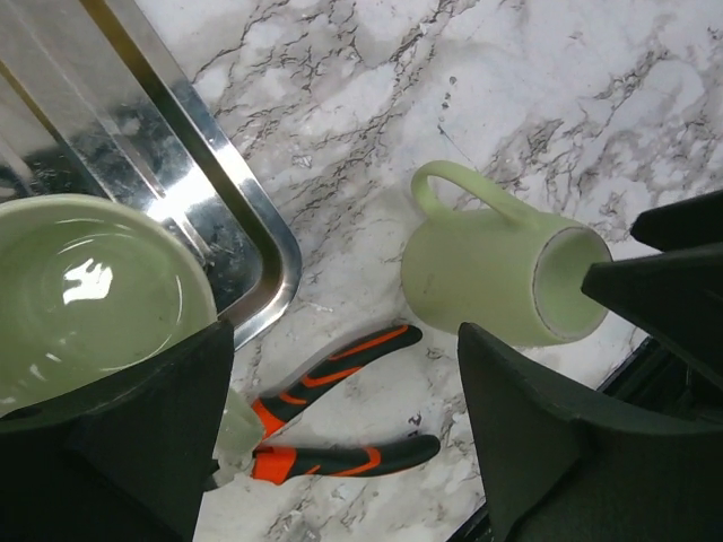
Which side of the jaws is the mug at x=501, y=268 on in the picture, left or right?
Right.

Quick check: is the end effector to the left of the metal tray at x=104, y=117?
No.

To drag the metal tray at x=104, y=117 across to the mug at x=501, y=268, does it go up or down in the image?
Down.

